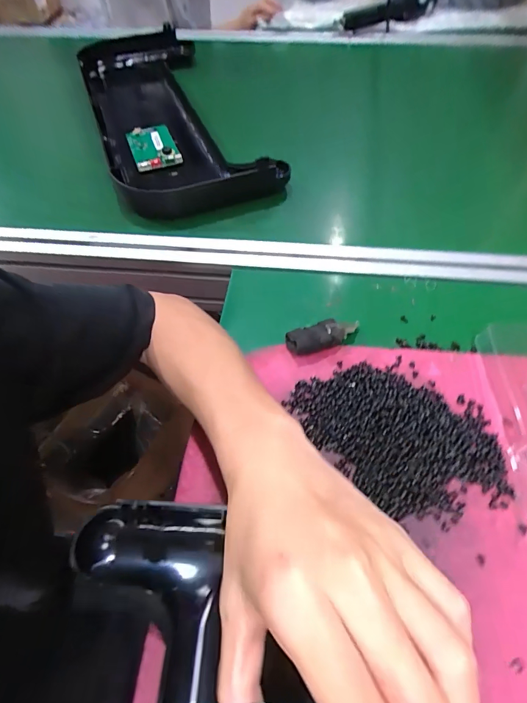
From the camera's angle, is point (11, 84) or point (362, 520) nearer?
point (362, 520)

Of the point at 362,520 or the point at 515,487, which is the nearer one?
the point at 362,520

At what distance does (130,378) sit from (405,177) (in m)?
0.934

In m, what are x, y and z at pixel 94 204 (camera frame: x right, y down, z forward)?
(-0.442, -0.385, 1.057)

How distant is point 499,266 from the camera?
424 mm

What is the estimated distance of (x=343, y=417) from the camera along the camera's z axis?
0.313 metres

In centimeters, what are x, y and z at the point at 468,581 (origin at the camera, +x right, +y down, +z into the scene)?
(13.0, 14.6, 25.5)

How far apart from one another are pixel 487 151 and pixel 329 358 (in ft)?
3.072

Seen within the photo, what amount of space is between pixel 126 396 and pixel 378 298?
92.1 cm

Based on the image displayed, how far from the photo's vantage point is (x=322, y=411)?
0.322 meters

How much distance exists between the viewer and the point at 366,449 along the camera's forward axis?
0.297 metres

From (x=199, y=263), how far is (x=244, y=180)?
115 millimetres

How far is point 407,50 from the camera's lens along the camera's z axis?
72.9 cm

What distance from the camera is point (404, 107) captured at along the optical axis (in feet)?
3.028

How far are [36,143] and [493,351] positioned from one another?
1.208 metres

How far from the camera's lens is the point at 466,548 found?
26.7cm

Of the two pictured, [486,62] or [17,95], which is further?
[17,95]

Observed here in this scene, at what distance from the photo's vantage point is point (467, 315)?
37.1cm

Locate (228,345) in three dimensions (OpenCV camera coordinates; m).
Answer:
(-0.027, -0.005, 0.309)

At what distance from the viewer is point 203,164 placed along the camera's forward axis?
0.558 meters

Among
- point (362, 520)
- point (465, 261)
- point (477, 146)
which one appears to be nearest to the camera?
point (362, 520)

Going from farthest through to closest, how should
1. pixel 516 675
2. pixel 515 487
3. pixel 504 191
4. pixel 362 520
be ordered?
1. pixel 504 191
2. pixel 515 487
3. pixel 516 675
4. pixel 362 520

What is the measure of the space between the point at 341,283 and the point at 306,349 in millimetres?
100
